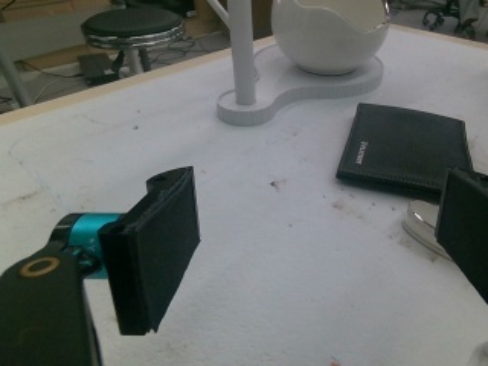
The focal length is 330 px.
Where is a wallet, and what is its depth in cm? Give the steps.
Location: (406, 150)
Endpoints: (347, 138), (470, 160)
Apparent size = sqrt((470 - 347)**2 + (160 - 138)**2) = 125 px
True size ~ 9.7 cm
Distance from the camera = focal length * true size / apparent size = 330 * 9.7 / 125 = 25.6 cm
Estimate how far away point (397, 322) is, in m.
0.17
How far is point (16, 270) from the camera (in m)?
0.06
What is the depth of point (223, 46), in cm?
248.1
